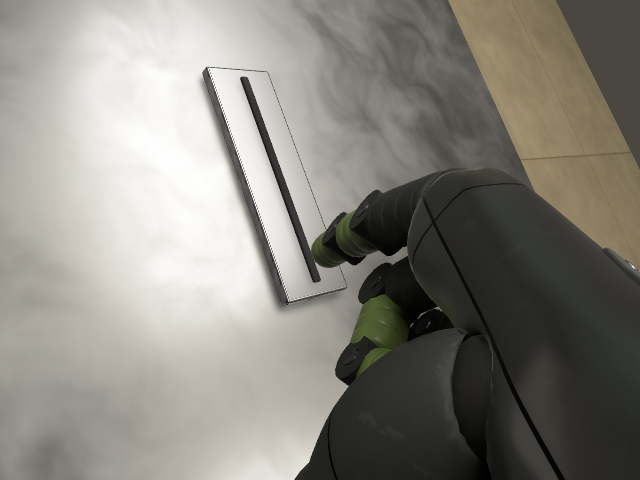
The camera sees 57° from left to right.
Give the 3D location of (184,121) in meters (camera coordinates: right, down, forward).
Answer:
(-0.082, -0.071, 0.352)

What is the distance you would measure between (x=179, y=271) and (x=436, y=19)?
418mm

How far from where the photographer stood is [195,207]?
333 millimetres

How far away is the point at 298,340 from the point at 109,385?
112mm

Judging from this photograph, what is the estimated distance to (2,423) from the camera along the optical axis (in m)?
0.238

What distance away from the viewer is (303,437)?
0.319 m

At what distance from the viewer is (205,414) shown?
0.953 feet

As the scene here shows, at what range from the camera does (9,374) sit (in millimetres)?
246

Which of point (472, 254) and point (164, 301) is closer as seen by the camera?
point (472, 254)

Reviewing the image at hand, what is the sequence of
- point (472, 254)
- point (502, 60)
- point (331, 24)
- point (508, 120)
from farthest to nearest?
point (502, 60), point (508, 120), point (331, 24), point (472, 254)

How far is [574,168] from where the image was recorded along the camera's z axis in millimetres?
2791

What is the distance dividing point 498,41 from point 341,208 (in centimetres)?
272.4

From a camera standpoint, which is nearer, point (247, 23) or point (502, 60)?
point (247, 23)

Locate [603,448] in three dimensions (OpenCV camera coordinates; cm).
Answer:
(3.5, 2.5, 7.1)

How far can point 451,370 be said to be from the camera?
0.316 ft

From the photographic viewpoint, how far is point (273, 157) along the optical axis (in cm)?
36.9

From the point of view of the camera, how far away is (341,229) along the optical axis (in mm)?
200

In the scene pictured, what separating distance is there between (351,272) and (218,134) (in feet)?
0.406

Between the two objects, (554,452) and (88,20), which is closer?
(554,452)

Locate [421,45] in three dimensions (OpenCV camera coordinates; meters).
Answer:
(0.097, -0.185, 0.555)

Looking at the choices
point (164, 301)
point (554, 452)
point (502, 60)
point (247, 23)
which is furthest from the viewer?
point (502, 60)

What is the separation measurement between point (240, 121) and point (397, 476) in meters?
0.300

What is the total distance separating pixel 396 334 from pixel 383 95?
1.143ft
